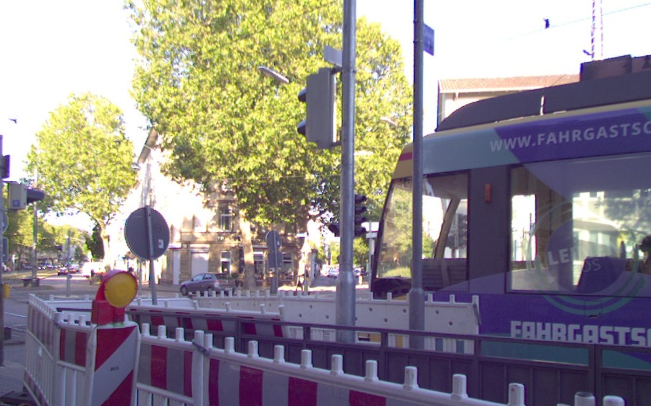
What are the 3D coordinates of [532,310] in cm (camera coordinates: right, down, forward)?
(199, 101, 595)

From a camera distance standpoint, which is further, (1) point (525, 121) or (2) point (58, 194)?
(2) point (58, 194)

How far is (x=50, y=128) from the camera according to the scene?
66.4 metres

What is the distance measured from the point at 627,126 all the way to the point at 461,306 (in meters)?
2.13

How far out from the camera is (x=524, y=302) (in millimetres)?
5997

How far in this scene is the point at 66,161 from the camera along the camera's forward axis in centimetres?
5671

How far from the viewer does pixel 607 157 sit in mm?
5753

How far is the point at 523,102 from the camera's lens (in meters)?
6.48

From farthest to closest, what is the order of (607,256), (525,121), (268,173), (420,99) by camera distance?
(268,173) > (525,121) > (607,256) > (420,99)

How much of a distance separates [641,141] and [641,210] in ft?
1.95

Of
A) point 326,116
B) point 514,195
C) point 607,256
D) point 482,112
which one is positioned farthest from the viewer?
point 514,195

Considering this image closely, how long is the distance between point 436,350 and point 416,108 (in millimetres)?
2413

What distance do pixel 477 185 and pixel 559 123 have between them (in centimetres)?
96

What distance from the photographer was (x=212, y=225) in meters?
53.2

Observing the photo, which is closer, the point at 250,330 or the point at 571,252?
the point at 250,330

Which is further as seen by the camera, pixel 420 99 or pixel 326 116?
pixel 326 116

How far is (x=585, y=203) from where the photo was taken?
19.1ft

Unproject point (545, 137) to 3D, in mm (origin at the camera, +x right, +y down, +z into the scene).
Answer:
(2105, -601, 6094)

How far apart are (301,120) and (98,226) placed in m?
77.7

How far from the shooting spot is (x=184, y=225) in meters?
53.3

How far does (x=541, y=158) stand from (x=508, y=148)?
13.7 inches

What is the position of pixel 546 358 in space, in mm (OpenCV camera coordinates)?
(2084, 1432, 5826)

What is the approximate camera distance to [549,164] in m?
6.04
